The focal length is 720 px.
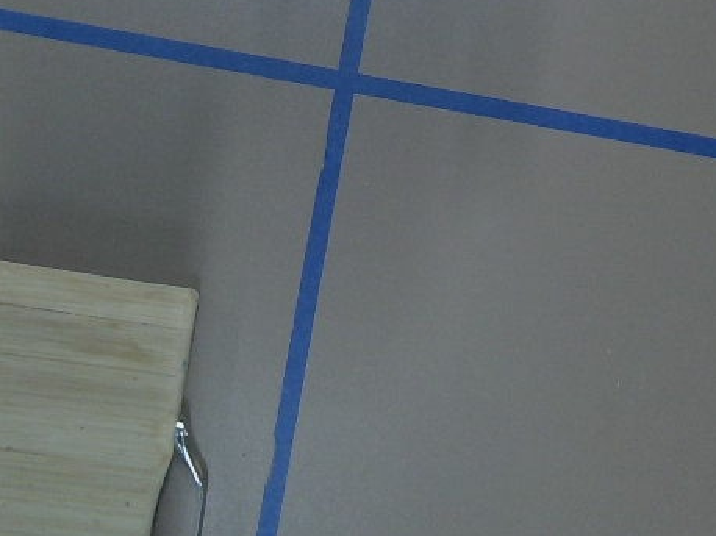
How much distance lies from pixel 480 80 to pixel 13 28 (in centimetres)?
23.5

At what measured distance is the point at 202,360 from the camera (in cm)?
35.9

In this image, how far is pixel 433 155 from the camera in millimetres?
367

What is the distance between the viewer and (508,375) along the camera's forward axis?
377 millimetres

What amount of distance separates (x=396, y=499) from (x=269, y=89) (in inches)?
8.50

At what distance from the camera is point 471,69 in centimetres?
36.6

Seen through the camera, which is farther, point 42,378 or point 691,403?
point 691,403

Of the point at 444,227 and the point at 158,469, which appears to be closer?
the point at 158,469

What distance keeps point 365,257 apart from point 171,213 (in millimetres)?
99

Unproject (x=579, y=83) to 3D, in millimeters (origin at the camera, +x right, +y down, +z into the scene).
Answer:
(113, -95, 373)

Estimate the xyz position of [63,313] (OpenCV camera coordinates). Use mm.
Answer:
(-138, 21, 334)

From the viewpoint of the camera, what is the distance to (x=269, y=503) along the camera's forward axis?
367 mm

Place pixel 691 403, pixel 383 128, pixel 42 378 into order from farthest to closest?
pixel 691 403 > pixel 383 128 > pixel 42 378

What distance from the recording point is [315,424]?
36.7 centimetres

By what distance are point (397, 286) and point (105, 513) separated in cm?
17.7

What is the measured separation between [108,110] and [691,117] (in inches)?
11.70

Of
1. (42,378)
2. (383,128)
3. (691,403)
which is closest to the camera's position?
(42,378)

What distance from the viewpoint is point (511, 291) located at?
1.229 ft

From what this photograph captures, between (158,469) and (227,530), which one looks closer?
(158,469)

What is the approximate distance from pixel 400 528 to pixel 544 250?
6.24 inches

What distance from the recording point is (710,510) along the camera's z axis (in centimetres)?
39.2

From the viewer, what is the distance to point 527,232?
0.374 meters

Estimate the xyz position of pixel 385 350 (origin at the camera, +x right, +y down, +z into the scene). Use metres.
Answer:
(0.014, 0.042, 0.369)
